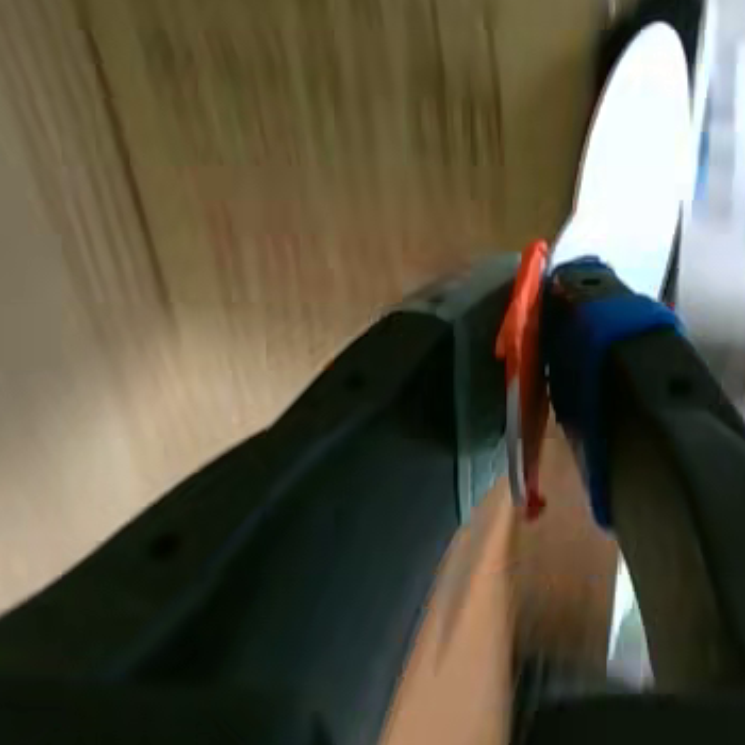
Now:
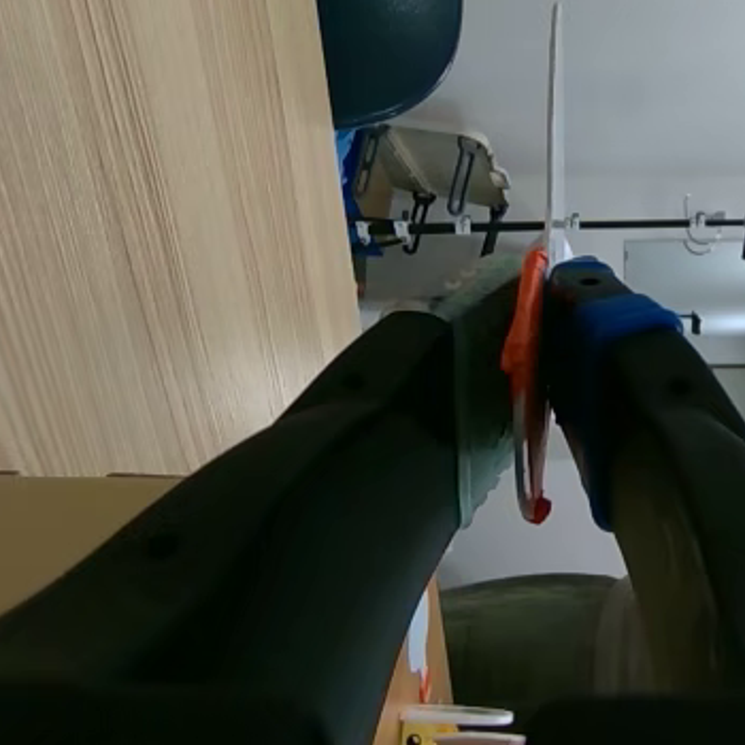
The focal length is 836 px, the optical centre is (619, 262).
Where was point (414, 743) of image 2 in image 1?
hidden
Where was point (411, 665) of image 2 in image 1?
hidden
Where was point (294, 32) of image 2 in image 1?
out of view
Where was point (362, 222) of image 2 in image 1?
out of view
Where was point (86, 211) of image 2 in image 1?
out of view
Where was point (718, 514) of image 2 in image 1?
on the gripper
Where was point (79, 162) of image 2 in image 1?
out of view
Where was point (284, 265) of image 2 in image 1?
out of view
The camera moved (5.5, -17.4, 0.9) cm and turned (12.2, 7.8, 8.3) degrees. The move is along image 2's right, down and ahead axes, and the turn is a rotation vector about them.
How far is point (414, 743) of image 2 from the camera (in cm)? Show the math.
Match in image 1: hidden, so can't triangulate
Depth: about 65.2 cm
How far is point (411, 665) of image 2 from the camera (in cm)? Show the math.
Match in image 1: hidden, so can't triangulate
Depth: about 67.5 cm
